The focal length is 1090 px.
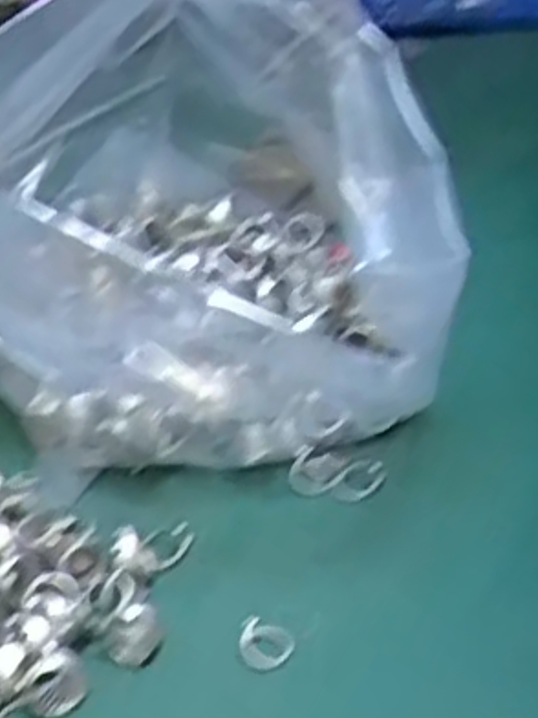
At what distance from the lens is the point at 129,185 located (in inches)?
30.31

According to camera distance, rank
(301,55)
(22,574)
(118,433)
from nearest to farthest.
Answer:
(22,574) < (118,433) < (301,55)

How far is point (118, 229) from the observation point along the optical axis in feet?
2.032

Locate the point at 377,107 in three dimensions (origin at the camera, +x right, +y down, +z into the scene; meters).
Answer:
(0.055, -0.127, 0.573)

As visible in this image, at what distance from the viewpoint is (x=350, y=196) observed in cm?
56.3

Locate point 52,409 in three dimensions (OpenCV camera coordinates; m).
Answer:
(-0.110, 0.026, 0.552)

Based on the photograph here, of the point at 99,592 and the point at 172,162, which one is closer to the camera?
the point at 99,592

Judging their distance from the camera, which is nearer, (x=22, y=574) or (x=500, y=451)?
(x=22, y=574)

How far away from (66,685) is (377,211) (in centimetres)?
27.8

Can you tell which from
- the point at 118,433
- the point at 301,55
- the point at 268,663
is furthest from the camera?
the point at 301,55

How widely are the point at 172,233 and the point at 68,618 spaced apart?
25.1 cm

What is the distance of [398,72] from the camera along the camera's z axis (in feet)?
1.855

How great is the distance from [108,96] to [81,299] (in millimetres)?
156

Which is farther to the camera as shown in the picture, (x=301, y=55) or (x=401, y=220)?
(x=301, y=55)

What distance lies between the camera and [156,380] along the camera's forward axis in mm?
533

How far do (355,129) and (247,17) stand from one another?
0.305ft

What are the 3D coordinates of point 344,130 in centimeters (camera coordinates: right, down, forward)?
(3.9, -11.7, 58.0)

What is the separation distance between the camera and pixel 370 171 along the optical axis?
565 millimetres

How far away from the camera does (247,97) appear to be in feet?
2.171

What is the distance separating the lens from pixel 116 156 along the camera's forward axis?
74.9 centimetres

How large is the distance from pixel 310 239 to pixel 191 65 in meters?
0.139

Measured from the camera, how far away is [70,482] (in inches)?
21.16

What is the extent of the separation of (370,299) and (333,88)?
119mm
